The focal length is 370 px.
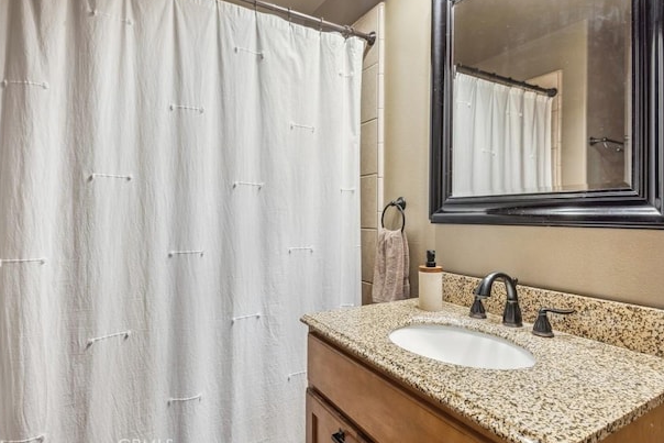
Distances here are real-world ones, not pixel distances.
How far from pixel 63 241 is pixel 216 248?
1.44 feet

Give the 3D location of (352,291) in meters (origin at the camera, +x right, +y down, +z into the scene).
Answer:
(0.09, 0.31, 1.61)

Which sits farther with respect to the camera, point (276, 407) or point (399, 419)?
point (276, 407)

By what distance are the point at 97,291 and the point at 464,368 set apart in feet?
3.50

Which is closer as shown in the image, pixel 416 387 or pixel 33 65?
pixel 416 387

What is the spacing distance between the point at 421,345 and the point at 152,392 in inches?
35.1

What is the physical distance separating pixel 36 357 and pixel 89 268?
0.89 feet

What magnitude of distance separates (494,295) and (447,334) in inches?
7.9

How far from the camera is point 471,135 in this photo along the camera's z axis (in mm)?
1234

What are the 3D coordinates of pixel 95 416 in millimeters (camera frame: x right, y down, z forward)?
(-723, 594, 1148)

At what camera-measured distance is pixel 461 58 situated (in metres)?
1.25

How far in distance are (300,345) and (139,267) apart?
0.67 m

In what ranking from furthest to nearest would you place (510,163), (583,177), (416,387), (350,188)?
(350,188) → (510,163) → (583,177) → (416,387)

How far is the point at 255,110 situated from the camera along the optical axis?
1.39 m

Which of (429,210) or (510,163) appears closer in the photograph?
(510,163)

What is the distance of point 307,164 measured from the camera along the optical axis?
1488 mm

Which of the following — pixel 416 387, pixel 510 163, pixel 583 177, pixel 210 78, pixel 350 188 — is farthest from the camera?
pixel 350 188

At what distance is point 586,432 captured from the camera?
496mm

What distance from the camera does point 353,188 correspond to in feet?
5.26

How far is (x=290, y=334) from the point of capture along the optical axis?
57.7 inches

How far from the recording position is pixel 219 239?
1.33 m

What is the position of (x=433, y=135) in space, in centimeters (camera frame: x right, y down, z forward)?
(37, -31, 133)

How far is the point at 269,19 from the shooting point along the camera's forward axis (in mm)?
1417
